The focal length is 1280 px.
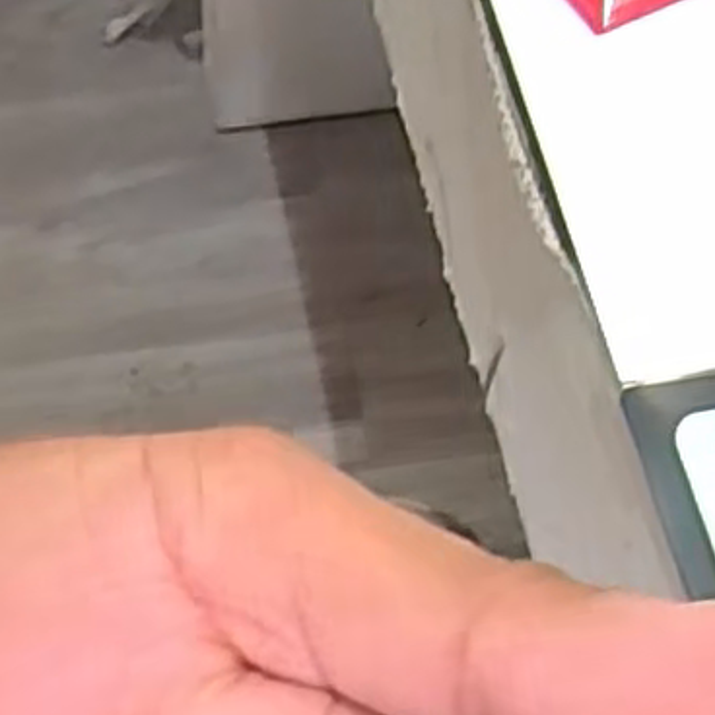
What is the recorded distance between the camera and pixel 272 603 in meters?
0.14

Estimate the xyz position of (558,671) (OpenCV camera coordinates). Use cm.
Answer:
(1.9, 2.9, 12.1)

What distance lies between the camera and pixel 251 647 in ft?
0.46

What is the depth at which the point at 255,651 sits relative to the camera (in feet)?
0.46

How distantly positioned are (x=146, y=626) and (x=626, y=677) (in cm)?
5.0

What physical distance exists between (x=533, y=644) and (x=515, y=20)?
306 mm

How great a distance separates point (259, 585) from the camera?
0.14 m

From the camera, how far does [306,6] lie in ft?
4.14

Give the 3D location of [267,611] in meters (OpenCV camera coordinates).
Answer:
(-0.010, 0.027, 0.137)

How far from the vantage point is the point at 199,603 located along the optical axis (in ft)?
0.45

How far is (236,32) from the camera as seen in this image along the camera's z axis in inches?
52.41

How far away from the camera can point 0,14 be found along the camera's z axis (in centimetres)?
139.2

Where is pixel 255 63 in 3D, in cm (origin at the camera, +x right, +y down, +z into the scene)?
(-10.7, -30.7, 134.3)

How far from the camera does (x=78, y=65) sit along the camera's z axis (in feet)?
4.58
